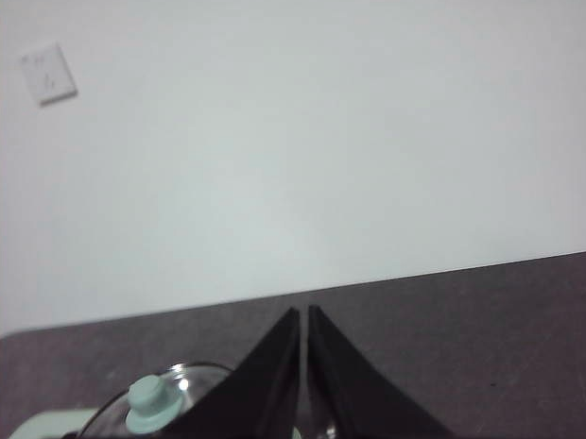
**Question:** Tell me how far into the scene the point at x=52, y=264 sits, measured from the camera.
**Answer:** 92.4 centimetres.

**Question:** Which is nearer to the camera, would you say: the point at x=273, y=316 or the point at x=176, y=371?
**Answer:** The point at x=176, y=371.

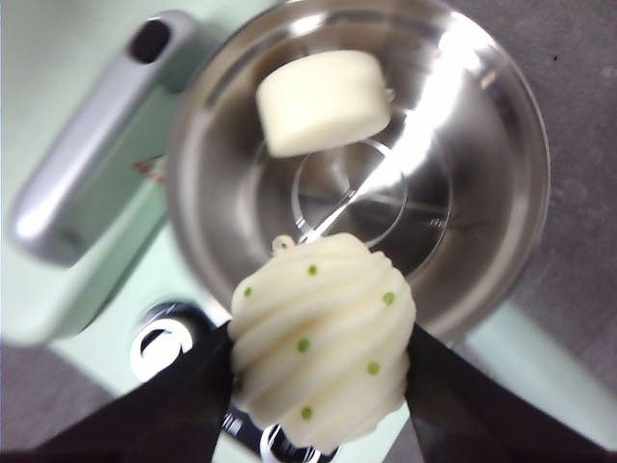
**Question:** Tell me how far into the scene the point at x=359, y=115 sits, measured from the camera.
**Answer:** 19.5 centimetres.

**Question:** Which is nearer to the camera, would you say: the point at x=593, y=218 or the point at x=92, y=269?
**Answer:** The point at x=92, y=269.

